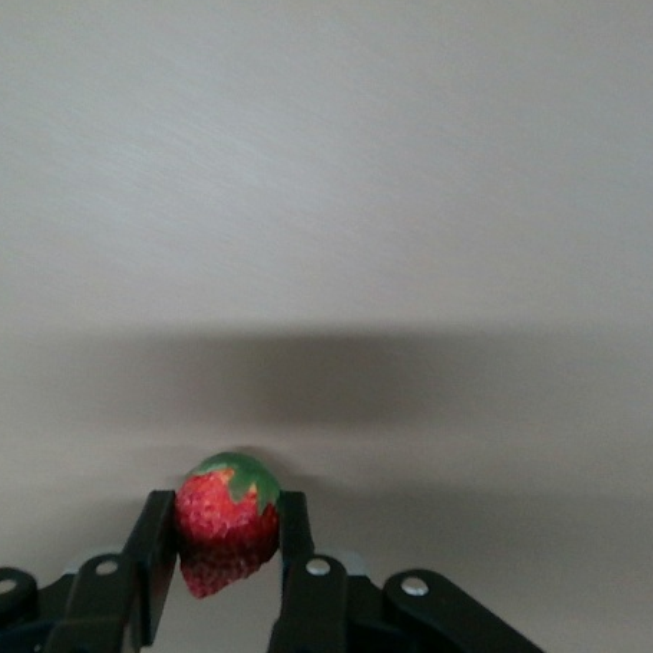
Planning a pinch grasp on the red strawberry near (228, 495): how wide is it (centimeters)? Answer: roughly 2.6 cm
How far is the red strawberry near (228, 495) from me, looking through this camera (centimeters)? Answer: Roughly 14.3 cm from the viewpoint.
